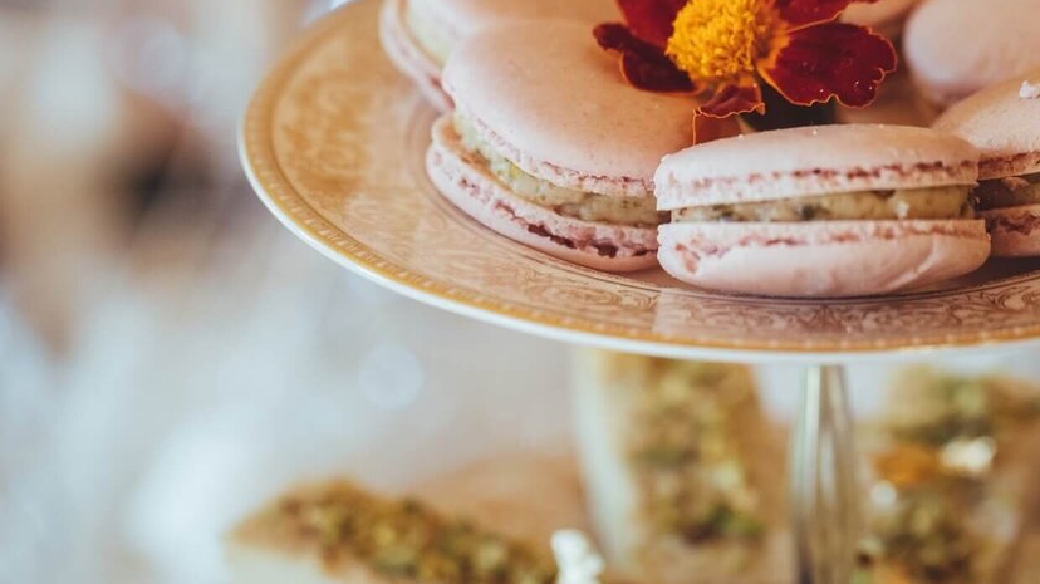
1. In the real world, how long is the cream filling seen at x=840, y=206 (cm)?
4.1 centimeters
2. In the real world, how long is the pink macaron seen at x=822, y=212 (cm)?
4.3 centimeters
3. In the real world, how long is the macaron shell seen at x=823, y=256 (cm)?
4.5 centimeters
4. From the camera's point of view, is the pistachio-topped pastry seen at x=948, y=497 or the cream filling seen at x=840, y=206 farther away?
the pistachio-topped pastry
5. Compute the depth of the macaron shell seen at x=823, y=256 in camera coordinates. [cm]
33.1 centimeters
